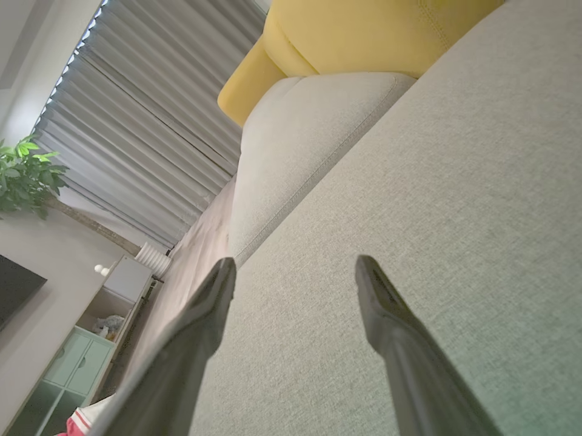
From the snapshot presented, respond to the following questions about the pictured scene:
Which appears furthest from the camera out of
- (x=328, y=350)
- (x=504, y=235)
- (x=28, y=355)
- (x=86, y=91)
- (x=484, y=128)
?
(x=86, y=91)

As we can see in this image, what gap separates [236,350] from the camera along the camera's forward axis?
29.3 cm

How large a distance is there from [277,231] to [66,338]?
2332mm

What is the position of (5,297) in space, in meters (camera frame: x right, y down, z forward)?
(-2.140, 0.593, 2.121)

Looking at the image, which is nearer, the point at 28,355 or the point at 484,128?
the point at 484,128

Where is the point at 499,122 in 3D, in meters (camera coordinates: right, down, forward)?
(0.154, -0.071, 0.222)

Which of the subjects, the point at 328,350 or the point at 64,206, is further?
the point at 64,206

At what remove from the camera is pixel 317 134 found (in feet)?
2.129

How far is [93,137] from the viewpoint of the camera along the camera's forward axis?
346.9cm

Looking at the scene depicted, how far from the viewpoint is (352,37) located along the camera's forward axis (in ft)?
2.411

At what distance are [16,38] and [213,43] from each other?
1798 mm

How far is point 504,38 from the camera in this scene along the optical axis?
29.8cm

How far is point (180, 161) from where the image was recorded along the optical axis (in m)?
3.683

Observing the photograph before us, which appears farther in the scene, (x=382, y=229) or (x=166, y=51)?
(x=166, y=51)

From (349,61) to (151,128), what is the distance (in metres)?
3.208

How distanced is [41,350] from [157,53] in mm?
2989

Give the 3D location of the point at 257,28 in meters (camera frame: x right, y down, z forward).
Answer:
(-0.353, -1.989, 3.261)

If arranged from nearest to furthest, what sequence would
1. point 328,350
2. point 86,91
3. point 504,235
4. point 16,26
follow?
1. point 504,235
2. point 328,350
3. point 16,26
4. point 86,91

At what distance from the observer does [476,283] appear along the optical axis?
15.9 cm

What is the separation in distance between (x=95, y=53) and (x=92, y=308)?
2614mm

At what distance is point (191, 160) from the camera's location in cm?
369.1

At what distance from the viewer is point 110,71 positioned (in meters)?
3.256

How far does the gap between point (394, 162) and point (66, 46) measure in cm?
405.5
